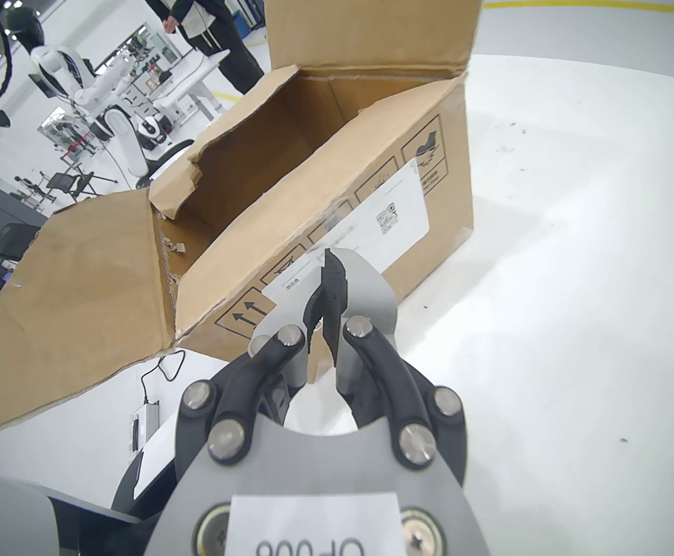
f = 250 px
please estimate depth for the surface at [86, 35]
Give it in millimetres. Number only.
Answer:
4092
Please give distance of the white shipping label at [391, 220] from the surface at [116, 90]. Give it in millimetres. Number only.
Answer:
2342
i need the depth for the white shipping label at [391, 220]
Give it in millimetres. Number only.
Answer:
179
